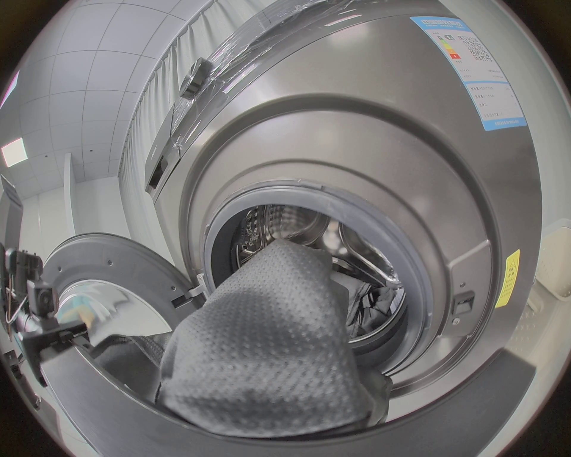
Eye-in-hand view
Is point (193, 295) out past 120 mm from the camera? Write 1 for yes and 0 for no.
1

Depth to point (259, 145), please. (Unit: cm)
13.9

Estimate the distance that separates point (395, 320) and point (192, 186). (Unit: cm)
36.4

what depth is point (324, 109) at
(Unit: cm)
9.9

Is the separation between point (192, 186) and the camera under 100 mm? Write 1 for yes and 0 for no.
0

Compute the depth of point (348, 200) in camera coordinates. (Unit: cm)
11.3

